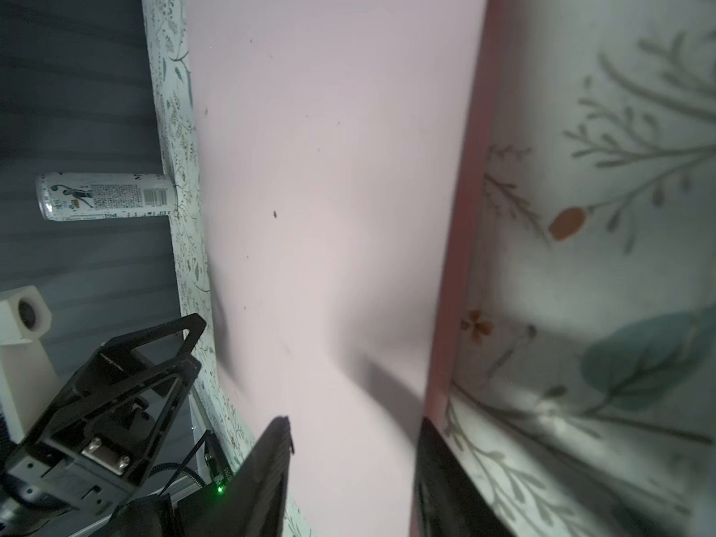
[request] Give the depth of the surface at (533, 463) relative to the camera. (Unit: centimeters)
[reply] 8.8
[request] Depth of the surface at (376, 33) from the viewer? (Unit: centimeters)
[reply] 7.0
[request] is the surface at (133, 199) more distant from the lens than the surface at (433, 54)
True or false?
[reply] True
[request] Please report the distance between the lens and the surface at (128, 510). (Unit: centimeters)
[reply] 35.7
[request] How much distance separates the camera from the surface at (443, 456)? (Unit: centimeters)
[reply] 7.5
